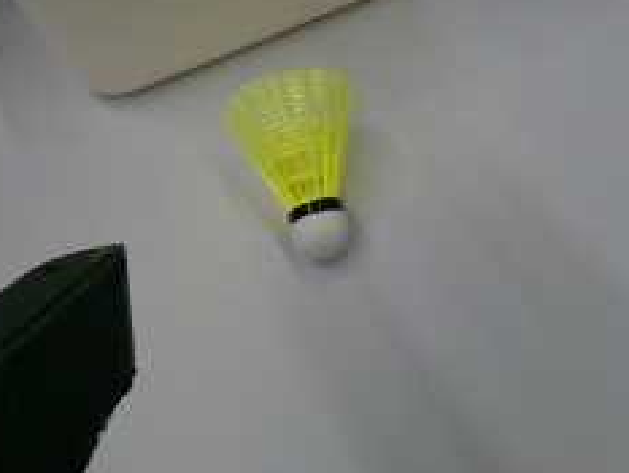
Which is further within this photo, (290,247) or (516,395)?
(290,247)

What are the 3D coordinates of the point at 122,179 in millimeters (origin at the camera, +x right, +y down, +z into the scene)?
(-100, -30, 314)

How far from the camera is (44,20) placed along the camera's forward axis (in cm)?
28.8

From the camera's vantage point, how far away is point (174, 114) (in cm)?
33.5

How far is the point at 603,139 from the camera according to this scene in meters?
0.301

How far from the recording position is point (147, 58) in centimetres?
32.1

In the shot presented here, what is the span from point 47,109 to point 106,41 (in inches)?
2.71

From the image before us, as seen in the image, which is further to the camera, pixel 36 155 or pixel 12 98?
pixel 12 98

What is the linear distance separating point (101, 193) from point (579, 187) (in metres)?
0.244

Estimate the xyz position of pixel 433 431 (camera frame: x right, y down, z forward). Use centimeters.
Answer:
(4.8, 7.7, 23.3)

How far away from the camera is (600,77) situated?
1.064 feet

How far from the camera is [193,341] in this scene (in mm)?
264

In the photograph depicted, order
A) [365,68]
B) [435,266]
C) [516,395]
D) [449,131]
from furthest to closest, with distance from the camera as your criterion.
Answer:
[365,68] → [449,131] → [435,266] → [516,395]

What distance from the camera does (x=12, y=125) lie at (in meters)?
0.342

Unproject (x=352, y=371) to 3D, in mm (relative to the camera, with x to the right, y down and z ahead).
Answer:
(16, 57, 249)

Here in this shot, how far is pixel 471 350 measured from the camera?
24.9cm

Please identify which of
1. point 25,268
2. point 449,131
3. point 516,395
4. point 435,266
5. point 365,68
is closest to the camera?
point 516,395

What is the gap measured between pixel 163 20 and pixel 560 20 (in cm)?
23.6

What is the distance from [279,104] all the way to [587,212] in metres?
0.158

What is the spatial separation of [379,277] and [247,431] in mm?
88

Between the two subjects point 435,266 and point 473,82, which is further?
point 473,82

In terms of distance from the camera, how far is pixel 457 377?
0.797ft

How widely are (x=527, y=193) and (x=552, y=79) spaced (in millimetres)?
84
